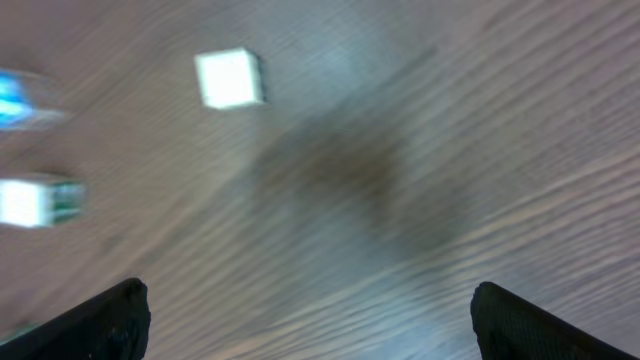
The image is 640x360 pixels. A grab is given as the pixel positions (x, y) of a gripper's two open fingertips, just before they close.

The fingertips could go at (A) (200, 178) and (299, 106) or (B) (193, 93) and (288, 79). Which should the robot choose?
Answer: B

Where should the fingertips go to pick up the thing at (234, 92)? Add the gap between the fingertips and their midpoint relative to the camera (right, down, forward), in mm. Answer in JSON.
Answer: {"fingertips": [[203, 89], [278, 79]], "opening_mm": 47, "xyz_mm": [-47, -58, 199]}

